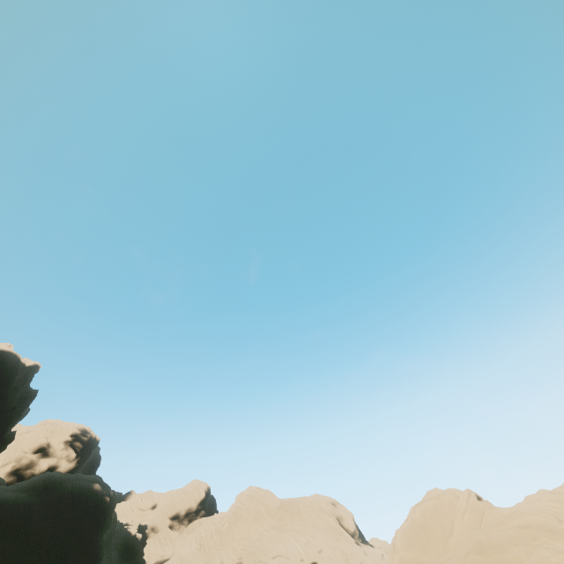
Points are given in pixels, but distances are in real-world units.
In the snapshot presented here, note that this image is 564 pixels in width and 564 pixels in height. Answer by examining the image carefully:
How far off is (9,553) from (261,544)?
188 ft

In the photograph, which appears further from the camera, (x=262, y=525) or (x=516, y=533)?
(x=262, y=525)

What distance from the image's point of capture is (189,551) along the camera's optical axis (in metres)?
68.8

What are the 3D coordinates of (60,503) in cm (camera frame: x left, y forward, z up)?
(2554, 3250, -2554)

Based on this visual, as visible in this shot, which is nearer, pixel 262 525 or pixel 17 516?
pixel 17 516

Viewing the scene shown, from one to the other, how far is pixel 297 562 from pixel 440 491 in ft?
192

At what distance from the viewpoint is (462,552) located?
50.3ft

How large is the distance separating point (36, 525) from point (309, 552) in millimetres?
56586

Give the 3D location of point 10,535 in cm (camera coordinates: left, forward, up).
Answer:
(2657, 2756, -2476)

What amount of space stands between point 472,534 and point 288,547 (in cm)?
6620

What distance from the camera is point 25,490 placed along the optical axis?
34.9 metres

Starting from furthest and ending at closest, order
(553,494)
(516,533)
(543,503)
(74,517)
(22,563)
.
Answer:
1. (74,517)
2. (22,563)
3. (553,494)
4. (543,503)
5. (516,533)

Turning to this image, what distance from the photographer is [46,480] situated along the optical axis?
3572 centimetres

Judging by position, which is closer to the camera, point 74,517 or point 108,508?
point 74,517

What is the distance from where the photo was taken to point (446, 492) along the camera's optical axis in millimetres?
21141

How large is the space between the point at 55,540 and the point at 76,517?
7.52ft

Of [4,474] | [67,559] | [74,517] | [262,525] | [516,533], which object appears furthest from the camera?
[4,474]

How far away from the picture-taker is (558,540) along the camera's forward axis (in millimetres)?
13141

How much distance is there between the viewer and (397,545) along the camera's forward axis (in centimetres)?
2220

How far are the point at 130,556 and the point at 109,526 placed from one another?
1782cm

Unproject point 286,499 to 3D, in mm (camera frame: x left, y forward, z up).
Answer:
(-1335, 77688, -59844)

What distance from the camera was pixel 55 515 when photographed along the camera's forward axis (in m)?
31.0

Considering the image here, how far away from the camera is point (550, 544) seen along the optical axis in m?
13.1
